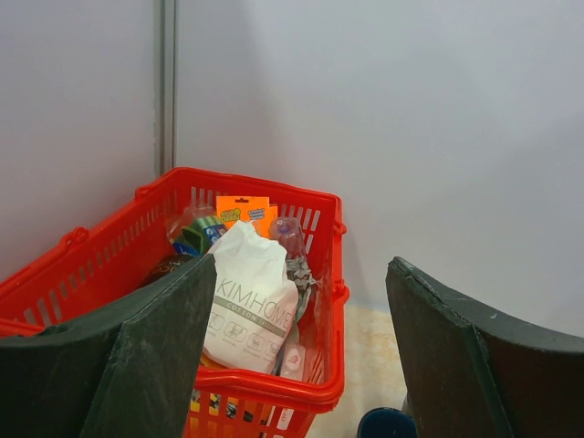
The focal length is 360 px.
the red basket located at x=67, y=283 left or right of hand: left
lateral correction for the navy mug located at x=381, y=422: 105 mm right
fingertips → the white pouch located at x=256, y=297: 270 mm
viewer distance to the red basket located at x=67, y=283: 389 mm
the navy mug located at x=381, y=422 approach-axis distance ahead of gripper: 11 mm
